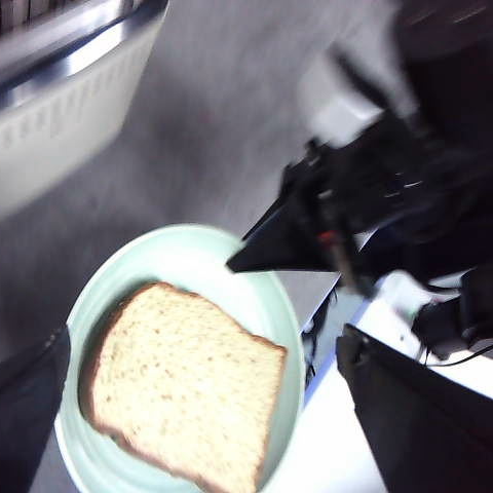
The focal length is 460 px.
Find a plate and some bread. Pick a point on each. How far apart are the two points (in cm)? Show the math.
Plate: at (185, 256), depth ≈ 33.0 cm
Bread: at (179, 382), depth ≈ 27.6 cm
Difference in the image plane ≈ 7.4 cm
Depth difference = 33.0 - 27.6 = 5.4 cm
Distance = √(difference in the image plane² + depth difference²) = √(7.4² + 5.4²) = 9.2 cm
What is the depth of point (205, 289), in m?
0.330
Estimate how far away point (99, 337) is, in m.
0.286
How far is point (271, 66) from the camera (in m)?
0.633
